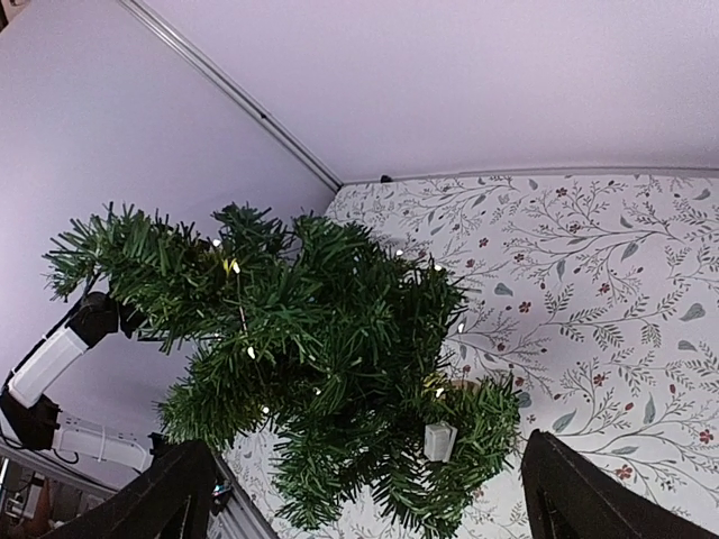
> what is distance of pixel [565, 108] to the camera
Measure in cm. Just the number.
45.3
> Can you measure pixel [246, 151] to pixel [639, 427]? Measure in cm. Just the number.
93.8
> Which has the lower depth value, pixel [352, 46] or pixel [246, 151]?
pixel [352, 46]
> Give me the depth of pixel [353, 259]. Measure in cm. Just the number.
22.0
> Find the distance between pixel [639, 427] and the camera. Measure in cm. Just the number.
28.9
